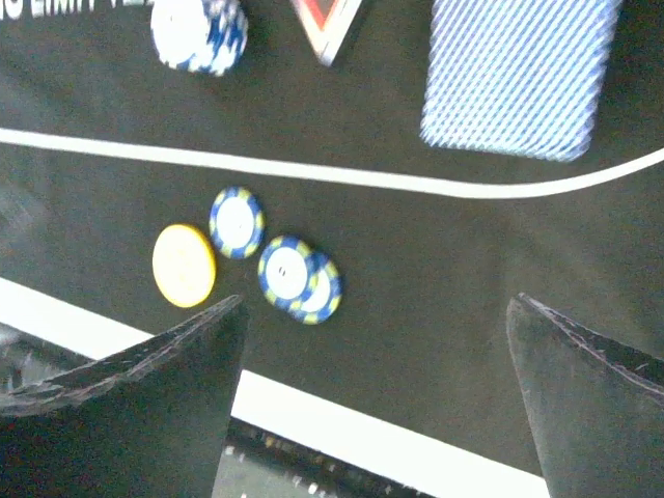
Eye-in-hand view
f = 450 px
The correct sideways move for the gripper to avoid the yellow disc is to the right.
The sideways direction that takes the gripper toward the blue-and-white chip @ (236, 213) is left.
